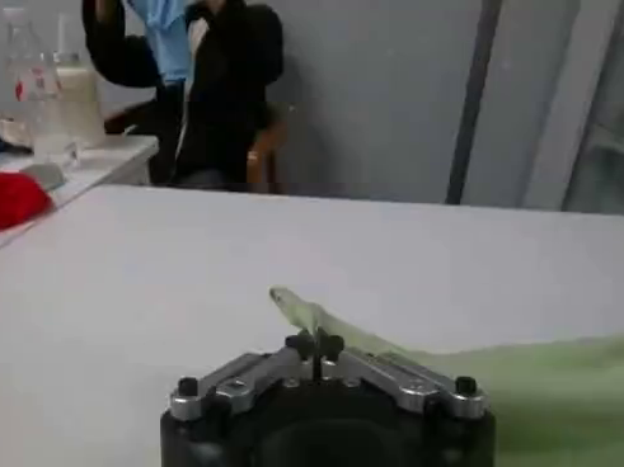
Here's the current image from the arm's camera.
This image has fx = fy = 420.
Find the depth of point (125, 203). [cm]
About 54.0 centimeters from the camera.
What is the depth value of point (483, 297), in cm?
38.6 centimeters, roughly.
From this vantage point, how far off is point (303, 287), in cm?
Maybe 38.4 centimeters.
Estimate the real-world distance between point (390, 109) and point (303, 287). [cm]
That's roughly 151.1 centimeters.
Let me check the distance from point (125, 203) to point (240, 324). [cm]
I get 30.2 centimeters.
